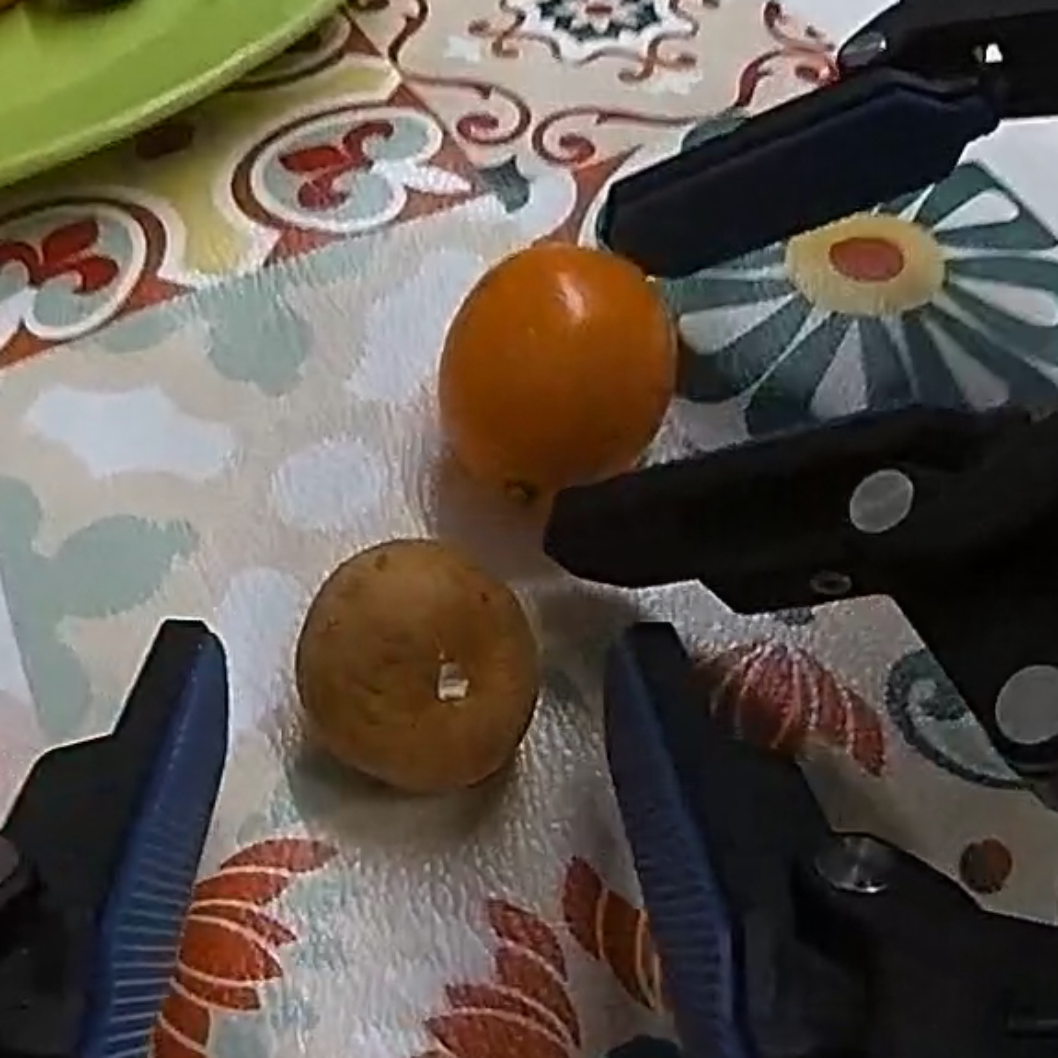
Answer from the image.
### Tell me how wide the round brown fruit at [411, 654] is. In cm, please. Tell me briefly.
Something like 2.7 centimeters.

